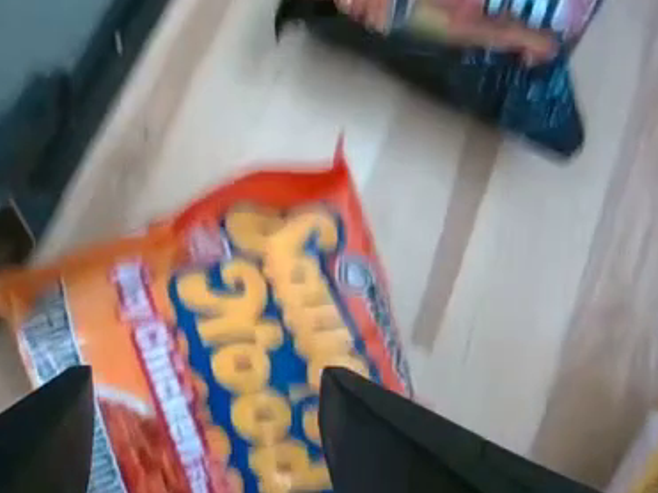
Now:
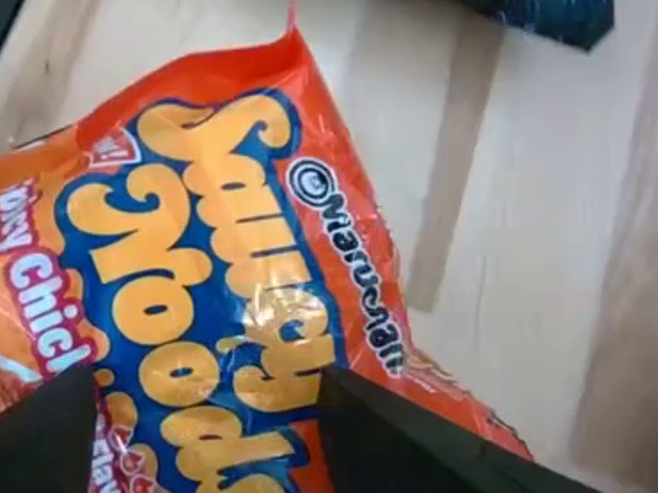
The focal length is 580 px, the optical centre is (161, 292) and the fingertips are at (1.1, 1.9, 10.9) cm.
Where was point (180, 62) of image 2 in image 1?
[254, 177]
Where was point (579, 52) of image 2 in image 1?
[559, 157]
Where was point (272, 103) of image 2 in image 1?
[325, 215]
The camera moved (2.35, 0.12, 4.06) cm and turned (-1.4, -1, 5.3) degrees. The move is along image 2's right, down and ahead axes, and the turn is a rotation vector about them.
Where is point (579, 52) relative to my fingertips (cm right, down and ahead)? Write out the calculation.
Match in image 1: (559, 157)
Lens distortion: small
Corrected for the turn = (559, 157) rotated by (1.4, 1, -5.3) degrees = (562, 103)
Parallax in y = 103 - 52 = 51 px
Pixels from centre = 103 - 292 = -189 px
Depth = (focal length * move down - pixels from centre * move ahead) / parallax = (580 * 0.12 - (-189) * 4.06) / 51 = (69.6 - (-767.34)) / 51 = 836.94 / 51 = 16.4 cm
Right of the camera ~ 12.0 cm
Down from the camera ~ -6.9 cm
From the fingertips = (right, down, depth) - fingertips = (12.0, -6.9, 16.4) - (1.1, 1.9, 10.9) = (10.9, -8.8, 5.5) cm
Between the fingers? no
